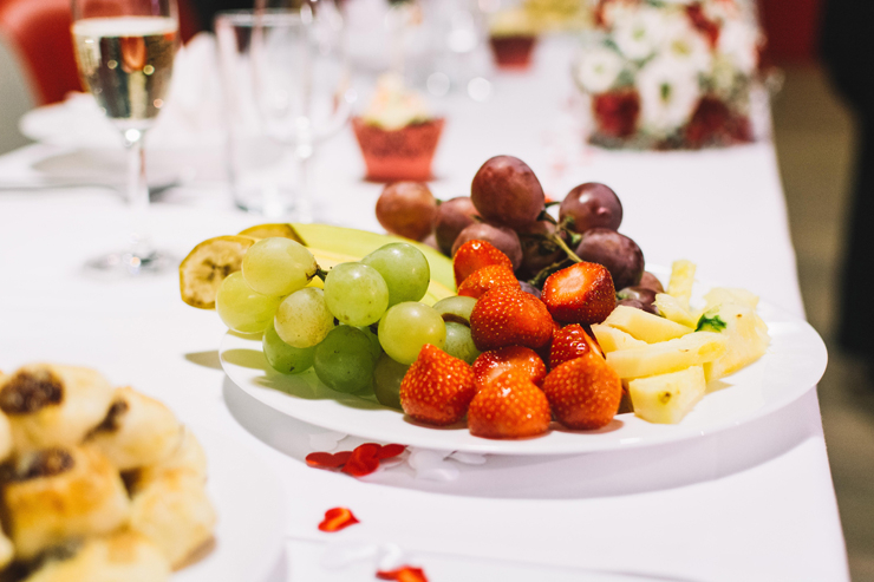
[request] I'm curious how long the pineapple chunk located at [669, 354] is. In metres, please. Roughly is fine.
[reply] 0.05 metres
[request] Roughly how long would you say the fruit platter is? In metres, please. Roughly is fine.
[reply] 0.28 metres
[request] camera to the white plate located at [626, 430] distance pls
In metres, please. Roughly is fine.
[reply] 0.51 metres
